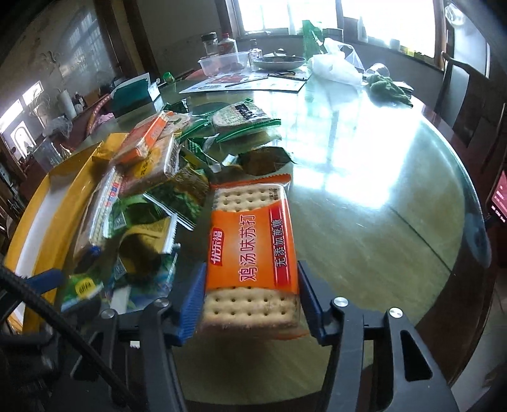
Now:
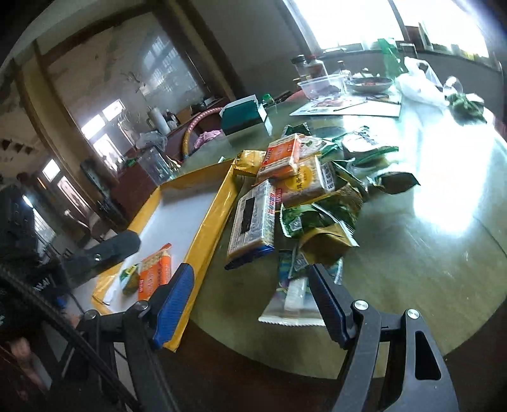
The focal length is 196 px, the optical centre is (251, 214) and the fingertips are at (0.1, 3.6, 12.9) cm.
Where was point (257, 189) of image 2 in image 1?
[104, 178]
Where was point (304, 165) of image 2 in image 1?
[157, 147]
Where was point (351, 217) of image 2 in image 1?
[191, 207]
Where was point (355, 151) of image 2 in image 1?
[222, 126]
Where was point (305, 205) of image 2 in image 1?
[136, 196]
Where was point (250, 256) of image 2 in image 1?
[88, 259]
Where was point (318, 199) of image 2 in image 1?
[153, 187]
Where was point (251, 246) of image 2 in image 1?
[85, 248]
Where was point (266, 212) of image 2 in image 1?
[101, 206]
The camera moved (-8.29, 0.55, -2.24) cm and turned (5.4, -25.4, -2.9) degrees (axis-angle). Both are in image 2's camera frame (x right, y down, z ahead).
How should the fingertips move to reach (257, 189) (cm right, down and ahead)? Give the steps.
Match in image 1: (104, 178)
Lens distortion: too large to triangulate
Estimated depth ~ 26.1 cm
Right of the camera = (x - centre x) * depth / focal length = (257 - 251) * 26.1 / 196 = 0.8 cm
Down from the camera = (y - centre y) * depth / focal length = (189 - 214) * 26.1 / 196 = -3.3 cm
From the fingertips = (right, down, depth) - fingertips = (0.8, -3.3, 26.1) - (0.1, 3.6, 12.9) = (0.7, -6.9, 13.2) cm
Is that point where the fingertips would close? no
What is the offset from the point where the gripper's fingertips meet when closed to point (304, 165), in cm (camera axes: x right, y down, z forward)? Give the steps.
Match in image 1: (157, 147)
Lens distortion: too large to triangulate
Estimated depth ~ 26.3 cm
Right of the camera ~ 7.5 cm
Down from the camera ~ -6.9 cm
From the fingertips = (right, down, depth) - fingertips = (7.5, -6.9, 26.3) - (0.1, 3.6, 12.9) = (7.4, -10.5, 13.4) cm
Is that point where the fingertips would close? no
